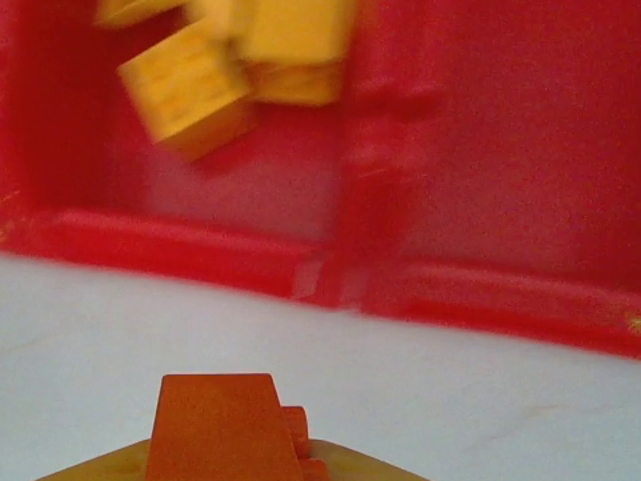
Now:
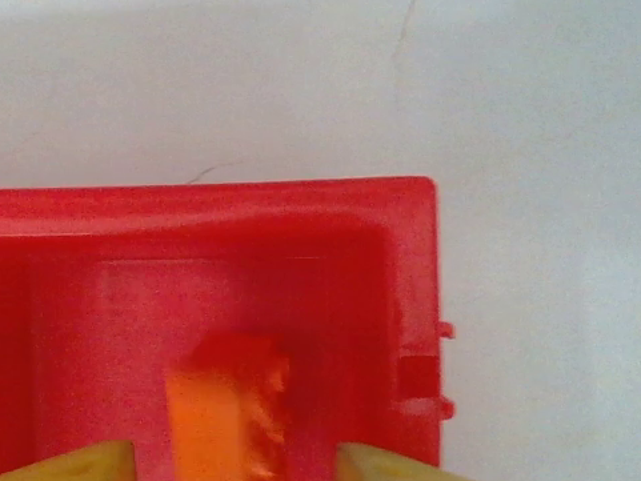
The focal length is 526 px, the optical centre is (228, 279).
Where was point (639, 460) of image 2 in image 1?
out of view
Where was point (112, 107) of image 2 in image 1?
out of view
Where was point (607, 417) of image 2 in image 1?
out of view
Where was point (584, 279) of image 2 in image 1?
out of view
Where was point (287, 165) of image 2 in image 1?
out of view
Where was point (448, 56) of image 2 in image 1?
out of view
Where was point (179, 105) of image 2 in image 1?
out of view
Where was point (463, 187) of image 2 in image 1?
out of view
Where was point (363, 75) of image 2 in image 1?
out of view
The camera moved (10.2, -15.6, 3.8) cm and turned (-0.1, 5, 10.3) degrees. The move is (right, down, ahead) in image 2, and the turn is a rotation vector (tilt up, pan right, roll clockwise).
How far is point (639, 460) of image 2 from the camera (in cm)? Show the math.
Same point in image 1: out of view, so can't triangulate
Estimated depth ≈ 16.0 cm
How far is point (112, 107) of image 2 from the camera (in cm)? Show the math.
Same point in image 1: out of view, so can't triangulate
Estimated depth ≈ 17.2 cm
